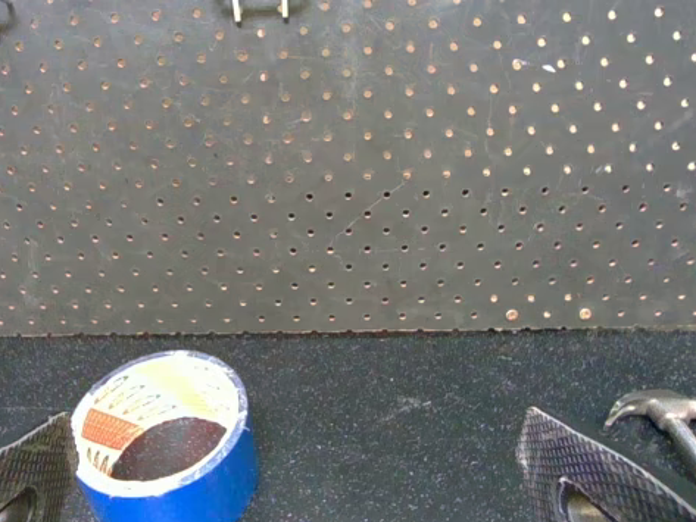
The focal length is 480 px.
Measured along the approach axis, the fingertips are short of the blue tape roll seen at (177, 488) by 0.06 meters.
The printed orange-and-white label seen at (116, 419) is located 0.20 meters from the end effector's fingertips.
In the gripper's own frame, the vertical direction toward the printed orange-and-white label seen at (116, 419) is down.
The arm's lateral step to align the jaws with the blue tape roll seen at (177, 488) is 0.05 meters to the left.
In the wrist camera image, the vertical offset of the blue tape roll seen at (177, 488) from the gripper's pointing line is 0.11 meters down.
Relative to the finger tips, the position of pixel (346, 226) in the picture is higher.
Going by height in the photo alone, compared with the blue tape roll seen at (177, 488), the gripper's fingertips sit higher.
